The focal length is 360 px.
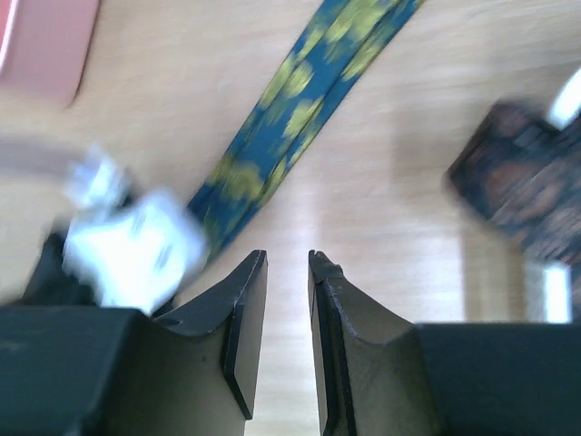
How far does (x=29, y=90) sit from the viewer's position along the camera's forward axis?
28.5 cm

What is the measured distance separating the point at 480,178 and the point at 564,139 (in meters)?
0.040

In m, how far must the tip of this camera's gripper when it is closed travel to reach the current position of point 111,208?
0.090

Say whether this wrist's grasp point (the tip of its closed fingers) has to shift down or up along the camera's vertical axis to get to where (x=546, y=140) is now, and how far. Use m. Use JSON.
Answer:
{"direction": "up", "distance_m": 0.055}

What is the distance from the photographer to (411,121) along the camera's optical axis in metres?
0.289

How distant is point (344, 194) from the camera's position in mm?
299

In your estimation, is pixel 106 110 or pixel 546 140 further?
pixel 106 110

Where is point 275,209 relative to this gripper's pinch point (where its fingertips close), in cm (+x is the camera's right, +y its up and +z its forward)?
(-1.1, 2.5, 16.0)

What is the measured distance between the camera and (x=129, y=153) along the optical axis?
33.1 cm

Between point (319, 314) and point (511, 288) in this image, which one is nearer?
point (319, 314)

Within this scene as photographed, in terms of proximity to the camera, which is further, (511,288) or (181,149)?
(181,149)

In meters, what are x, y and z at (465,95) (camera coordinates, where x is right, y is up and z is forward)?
(0.139, 0.097, 0.282)

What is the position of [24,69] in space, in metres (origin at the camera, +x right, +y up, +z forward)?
(-0.209, 0.116, 0.275)

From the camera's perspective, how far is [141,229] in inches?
6.70

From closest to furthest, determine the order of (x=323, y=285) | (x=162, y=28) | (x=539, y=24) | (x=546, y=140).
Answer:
(x=323, y=285) < (x=546, y=140) < (x=539, y=24) < (x=162, y=28)

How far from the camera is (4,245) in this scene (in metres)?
0.355

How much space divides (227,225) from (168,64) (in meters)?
0.159

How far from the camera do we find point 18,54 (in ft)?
0.874

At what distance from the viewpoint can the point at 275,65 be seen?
1.009ft

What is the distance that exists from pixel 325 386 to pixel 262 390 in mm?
242

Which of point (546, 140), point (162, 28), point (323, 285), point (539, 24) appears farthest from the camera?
point (162, 28)

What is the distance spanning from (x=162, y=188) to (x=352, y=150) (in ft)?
0.574

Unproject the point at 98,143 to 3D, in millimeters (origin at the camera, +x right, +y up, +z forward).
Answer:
(-185, 70, 337)

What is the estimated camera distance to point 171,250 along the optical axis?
0.171 m

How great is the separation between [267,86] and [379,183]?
0.418 ft

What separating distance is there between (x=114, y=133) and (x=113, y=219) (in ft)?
0.654

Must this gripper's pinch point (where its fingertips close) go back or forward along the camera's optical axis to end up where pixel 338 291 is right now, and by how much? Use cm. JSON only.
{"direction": "back", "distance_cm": 4.8}
